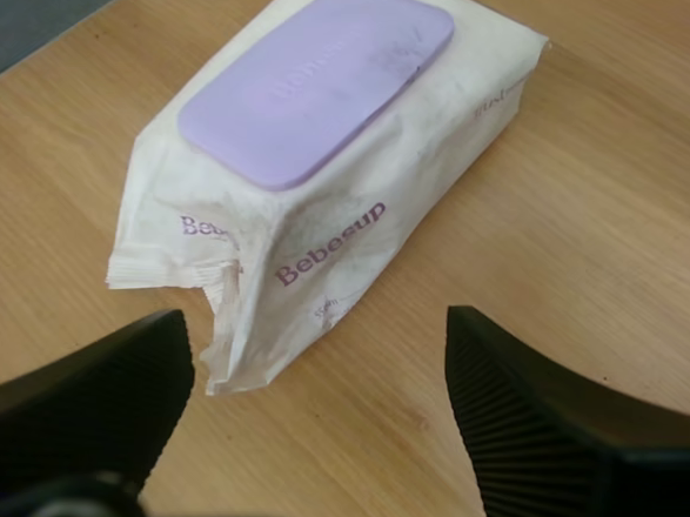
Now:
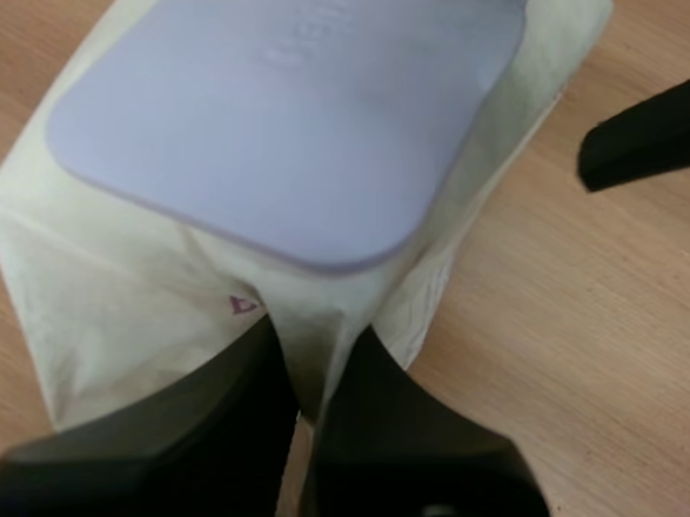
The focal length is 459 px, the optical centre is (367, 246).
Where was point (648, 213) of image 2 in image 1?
[587, 194]
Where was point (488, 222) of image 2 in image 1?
[453, 191]
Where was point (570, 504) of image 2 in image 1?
hidden
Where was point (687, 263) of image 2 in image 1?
[608, 233]
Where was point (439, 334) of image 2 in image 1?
[401, 256]
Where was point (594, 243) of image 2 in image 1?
[532, 212]
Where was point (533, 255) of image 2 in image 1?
[480, 215]
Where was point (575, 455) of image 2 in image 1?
hidden
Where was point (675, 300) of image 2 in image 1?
[587, 257]
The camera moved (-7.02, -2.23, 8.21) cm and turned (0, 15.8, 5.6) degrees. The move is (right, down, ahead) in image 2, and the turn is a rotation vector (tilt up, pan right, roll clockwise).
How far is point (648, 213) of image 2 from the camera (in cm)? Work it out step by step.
Match in image 1: (587, 194)
Lens distortion: small
Without the rotation = (587, 194) rotated by (0, -15.8, -5.6) degrees = (441, 185)
Disparity in x = 441 - 648 = -207 px
Pixels from centre = 441 - 367 = 74 px
Depth = (focal length · move right - pixels from centre · move ahead) / disparity = (459 · (-7.02) - 74 · 8.21) / (-207) = (-3222.18 - 607.54) / (-207) = -3829.72 / (-207) = 18.5 cm
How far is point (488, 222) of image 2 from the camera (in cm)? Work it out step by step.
Match in image 1: (453, 191)
Lens distortion: small
Without the rotation = (453, 191) rotated by (0, -15.8, -5.6) degrees = (320, 190)
Disparity in x = 320 - 488 = -168 px
Pixels from centre = 320 - 367 = -47 px
Depth = (focal length · move right - pixels from centre · move ahead) / disparity = (459 · (-7.02) - (-47) · 8.21) / (-168) = (-3222.18 - (-385.87)) / (-168) = -2836.31 / (-168) = 16.9 cm
